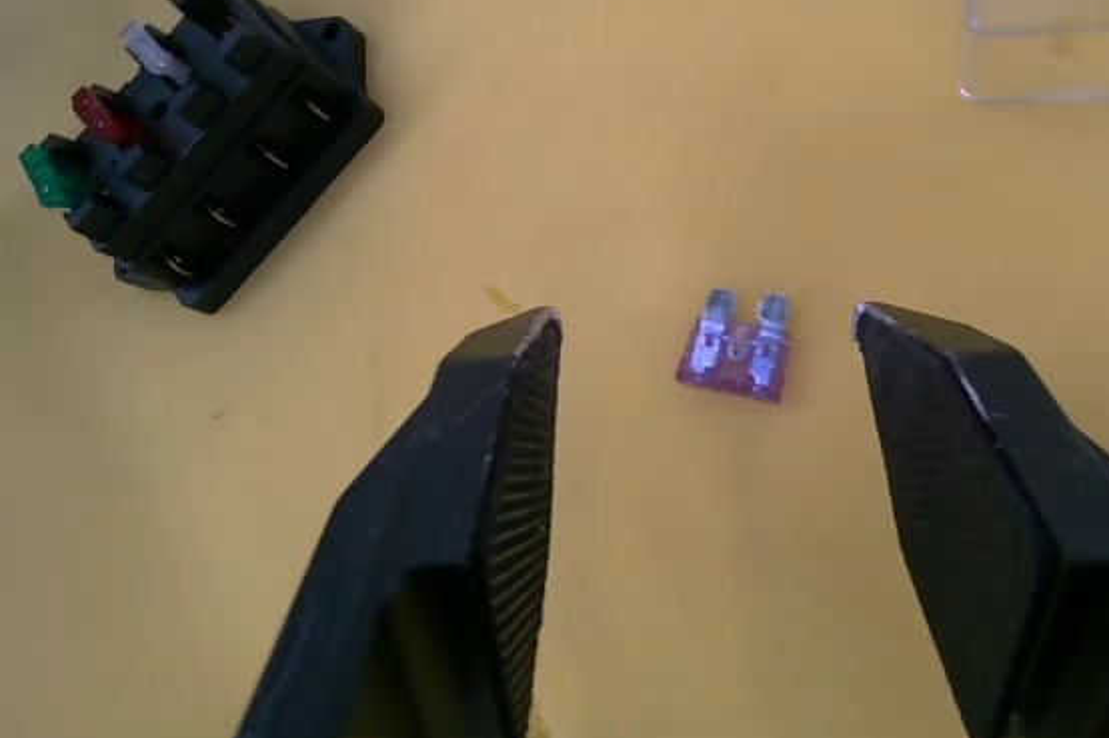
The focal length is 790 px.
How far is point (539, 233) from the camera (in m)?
0.160
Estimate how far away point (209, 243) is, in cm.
17.7
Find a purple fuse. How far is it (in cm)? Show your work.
Pixel: (739, 351)
Edge pixels: (691, 331), (789, 351)
Size in the image = √((789 - 691)² + (351 - 331)²) = 100 px
True size ≈ 1.7 cm
Distance = focal length × true size / size in the image = 790 × 1.7 / 100 = 13.4 cm
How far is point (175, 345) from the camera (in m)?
0.184
